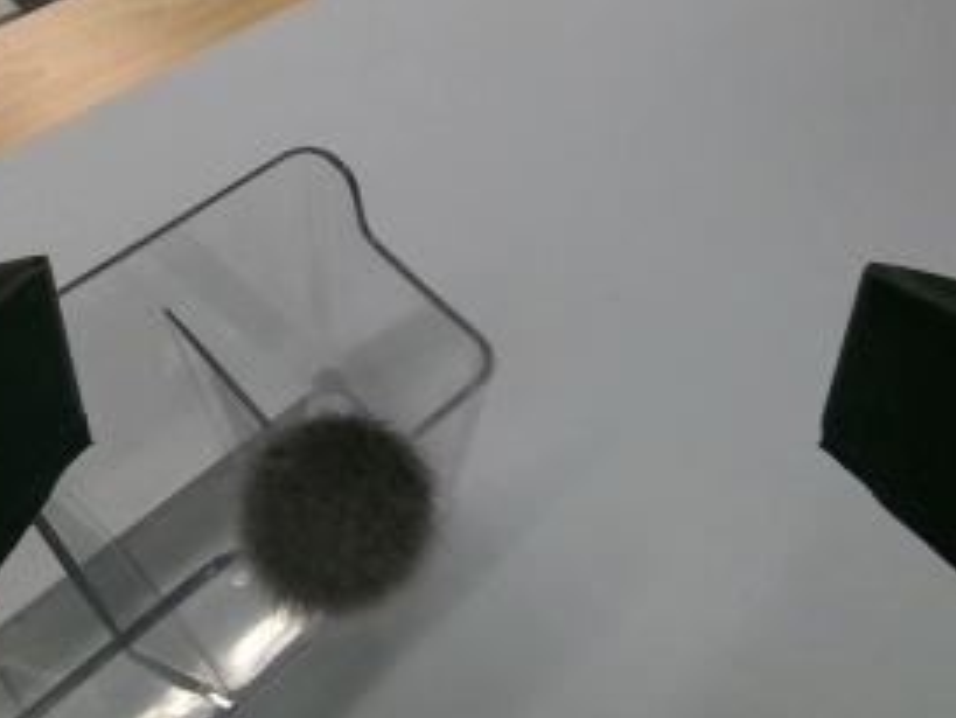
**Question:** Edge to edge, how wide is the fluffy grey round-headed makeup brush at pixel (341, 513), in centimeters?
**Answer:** Around 2.5 cm

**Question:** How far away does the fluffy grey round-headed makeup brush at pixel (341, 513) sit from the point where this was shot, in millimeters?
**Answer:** Around 92 mm

